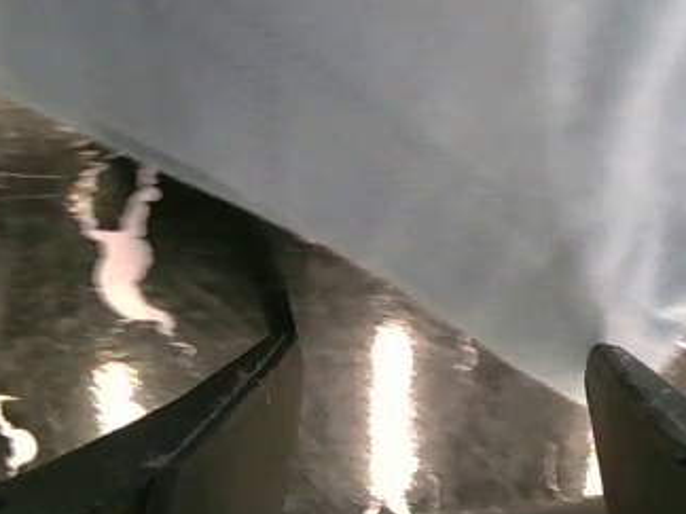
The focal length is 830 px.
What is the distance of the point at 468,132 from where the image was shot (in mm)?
137

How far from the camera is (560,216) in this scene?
14.6 cm

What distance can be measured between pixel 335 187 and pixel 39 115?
1.80 inches

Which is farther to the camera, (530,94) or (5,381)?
(5,381)

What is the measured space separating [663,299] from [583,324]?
0.017m

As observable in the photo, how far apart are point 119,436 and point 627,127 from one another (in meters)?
0.093

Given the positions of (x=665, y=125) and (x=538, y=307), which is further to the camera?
(x=538, y=307)

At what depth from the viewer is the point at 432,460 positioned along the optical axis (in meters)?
0.180

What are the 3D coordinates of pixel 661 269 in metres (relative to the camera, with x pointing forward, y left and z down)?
(0.155, -0.062, 0.002)

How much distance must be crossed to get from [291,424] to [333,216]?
0.037 meters

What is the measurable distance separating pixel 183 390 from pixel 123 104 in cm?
5.7

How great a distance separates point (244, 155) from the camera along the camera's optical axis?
0.134m

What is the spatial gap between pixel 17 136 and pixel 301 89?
42mm

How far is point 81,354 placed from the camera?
0.152 metres

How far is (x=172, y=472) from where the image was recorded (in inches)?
3.50

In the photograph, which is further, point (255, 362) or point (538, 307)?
point (538, 307)

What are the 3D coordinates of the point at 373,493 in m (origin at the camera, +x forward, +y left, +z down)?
(0.183, -0.007, 0.052)

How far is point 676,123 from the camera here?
5.37 inches

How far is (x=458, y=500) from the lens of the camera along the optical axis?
189 mm

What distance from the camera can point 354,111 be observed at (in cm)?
13.2

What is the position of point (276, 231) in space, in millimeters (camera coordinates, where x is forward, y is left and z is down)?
(143, 11, -4)
